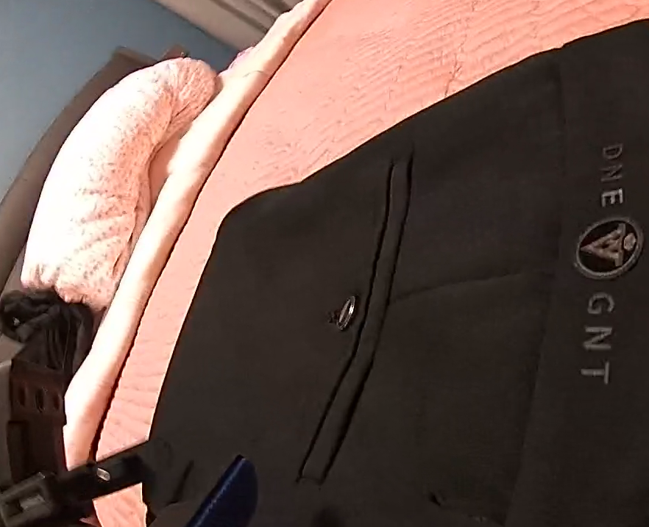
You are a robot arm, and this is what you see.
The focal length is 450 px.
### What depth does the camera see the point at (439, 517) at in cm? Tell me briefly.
Close to 11.9 centimeters.

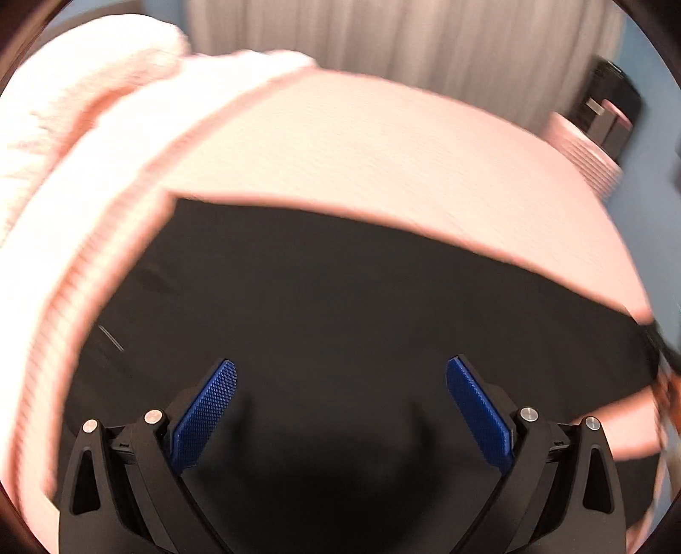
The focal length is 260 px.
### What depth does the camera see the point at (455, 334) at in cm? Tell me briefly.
Close to 21.9 centimeters.

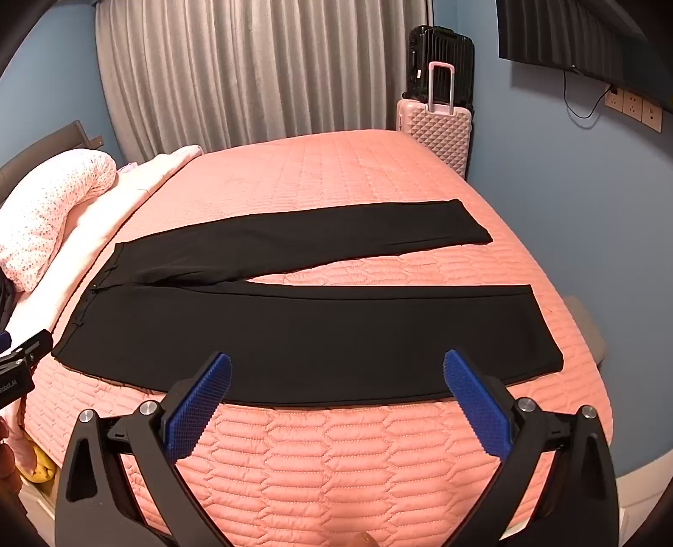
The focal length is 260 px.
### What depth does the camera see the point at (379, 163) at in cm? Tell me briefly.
Close to 83.7 centimeters.

